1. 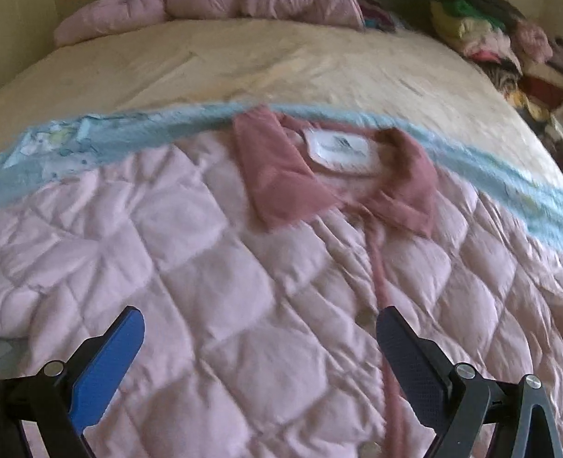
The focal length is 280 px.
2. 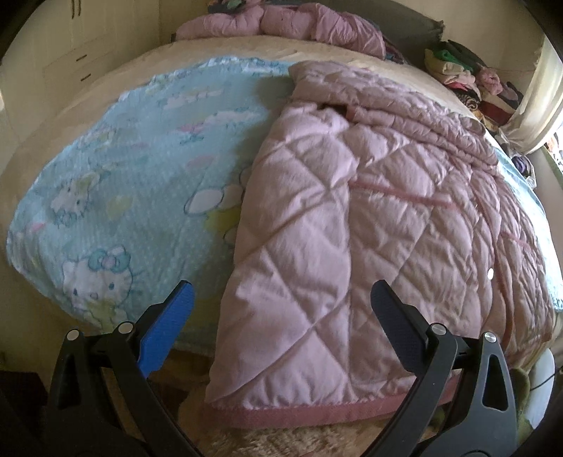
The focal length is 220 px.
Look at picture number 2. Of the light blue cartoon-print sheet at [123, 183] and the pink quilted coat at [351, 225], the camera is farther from the light blue cartoon-print sheet.
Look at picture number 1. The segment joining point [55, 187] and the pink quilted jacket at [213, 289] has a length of 21 cm.
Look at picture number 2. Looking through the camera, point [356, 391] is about 10 cm away.
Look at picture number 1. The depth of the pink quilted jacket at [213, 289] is 20 cm.
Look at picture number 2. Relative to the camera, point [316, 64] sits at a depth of 32 cm.
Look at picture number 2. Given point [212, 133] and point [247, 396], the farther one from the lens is point [212, 133].
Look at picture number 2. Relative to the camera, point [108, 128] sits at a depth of 27 cm.
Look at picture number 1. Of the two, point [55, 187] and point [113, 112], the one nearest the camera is point [55, 187].
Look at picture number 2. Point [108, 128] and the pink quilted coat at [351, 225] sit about 42 cm from each other.
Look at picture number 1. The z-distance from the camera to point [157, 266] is 21 cm.
